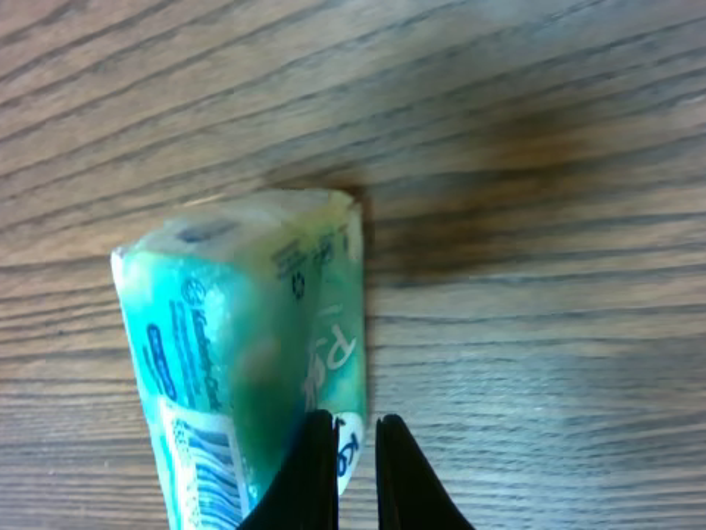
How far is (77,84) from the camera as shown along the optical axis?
125 mm

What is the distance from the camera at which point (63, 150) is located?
0.133 metres

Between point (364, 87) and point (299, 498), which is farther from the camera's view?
point (364, 87)

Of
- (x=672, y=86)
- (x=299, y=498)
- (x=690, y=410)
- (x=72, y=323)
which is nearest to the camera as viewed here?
(x=299, y=498)

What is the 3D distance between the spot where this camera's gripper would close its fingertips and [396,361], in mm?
36

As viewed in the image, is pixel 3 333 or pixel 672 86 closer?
pixel 672 86

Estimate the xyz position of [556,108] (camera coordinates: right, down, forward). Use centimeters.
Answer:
(4.3, -3.3, 9.8)

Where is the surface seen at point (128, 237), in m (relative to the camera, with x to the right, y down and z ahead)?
(-0.063, -0.008, 0.137)

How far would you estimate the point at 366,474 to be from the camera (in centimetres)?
14.4

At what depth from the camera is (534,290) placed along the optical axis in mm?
113

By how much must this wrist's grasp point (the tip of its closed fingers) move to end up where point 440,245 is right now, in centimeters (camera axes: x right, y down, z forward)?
(1.8, -3.9, 2.0)

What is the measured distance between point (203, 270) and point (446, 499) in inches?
1.84

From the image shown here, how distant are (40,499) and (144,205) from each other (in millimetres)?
138

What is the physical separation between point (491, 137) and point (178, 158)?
7.9 cm

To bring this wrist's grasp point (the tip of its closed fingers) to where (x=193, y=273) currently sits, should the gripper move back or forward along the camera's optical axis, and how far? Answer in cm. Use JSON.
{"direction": "back", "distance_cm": 2.2}

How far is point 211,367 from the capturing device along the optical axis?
7.6 centimetres

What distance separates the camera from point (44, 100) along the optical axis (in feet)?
0.424

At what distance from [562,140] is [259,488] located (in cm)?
9.1

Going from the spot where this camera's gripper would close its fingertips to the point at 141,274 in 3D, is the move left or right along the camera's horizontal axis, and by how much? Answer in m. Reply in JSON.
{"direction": "left", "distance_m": 0.036}

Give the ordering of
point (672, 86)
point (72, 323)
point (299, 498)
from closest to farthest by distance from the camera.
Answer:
point (299, 498) → point (672, 86) → point (72, 323)

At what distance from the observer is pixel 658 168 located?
0.097 metres

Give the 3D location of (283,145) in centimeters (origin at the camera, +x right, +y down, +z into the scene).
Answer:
(-1.7, -2.9, 11.6)

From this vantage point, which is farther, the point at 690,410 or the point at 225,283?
the point at 690,410

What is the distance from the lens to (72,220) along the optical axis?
0.140m

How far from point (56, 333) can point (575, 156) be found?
161mm

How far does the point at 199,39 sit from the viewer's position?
113mm

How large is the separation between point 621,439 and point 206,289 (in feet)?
0.363
